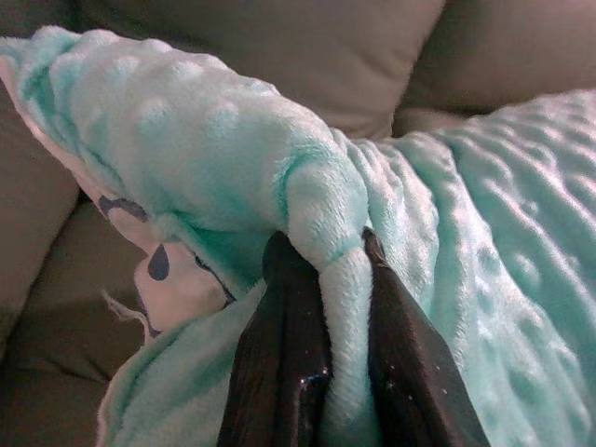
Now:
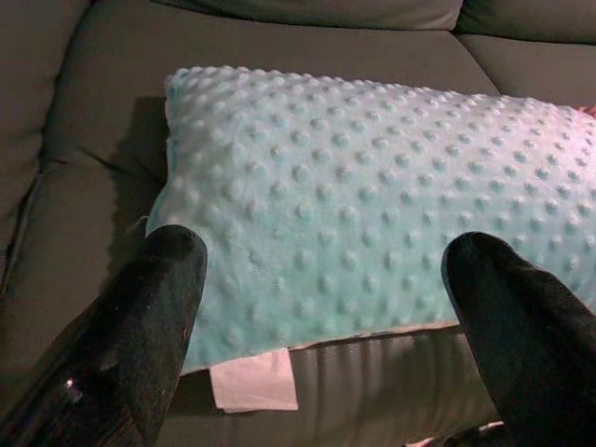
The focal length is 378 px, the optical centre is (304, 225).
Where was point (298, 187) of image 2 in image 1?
hidden
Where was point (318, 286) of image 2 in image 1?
out of view
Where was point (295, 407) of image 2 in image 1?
out of view
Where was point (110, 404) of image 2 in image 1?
on the gripper
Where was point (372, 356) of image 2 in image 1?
out of view
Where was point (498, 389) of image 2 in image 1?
on the gripper
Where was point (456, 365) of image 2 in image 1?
out of view
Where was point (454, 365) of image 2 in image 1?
out of view
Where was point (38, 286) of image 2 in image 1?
out of view
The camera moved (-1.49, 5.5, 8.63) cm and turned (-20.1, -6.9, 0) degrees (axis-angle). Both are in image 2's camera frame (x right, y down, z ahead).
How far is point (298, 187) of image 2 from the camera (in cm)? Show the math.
In image 1: hidden, so can't triangulate
Depth by eye ≈ 21.4 cm
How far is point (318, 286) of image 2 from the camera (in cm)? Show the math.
In image 1: out of view, so can't triangulate
Depth by eye ≈ 20.4 cm
